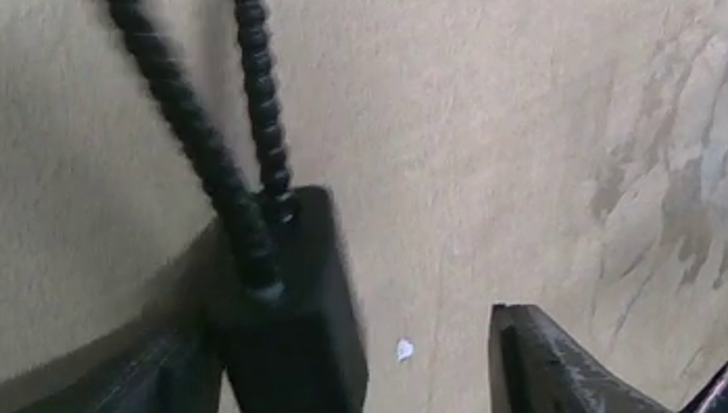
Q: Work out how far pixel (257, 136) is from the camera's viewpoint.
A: 15.0 centimeters from the camera.
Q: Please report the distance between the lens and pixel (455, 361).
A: The depth is 21.1 centimeters.
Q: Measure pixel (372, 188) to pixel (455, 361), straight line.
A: Roughly 5.6 centimeters.
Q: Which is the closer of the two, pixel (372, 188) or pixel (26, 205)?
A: Pretty sure it's pixel (26, 205).
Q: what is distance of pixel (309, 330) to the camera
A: Looks like 14.2 centimeters.
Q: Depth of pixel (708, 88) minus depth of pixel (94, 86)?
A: By about 13.5 centimeters.
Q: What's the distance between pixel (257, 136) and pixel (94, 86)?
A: 2.9 centimeters or so.
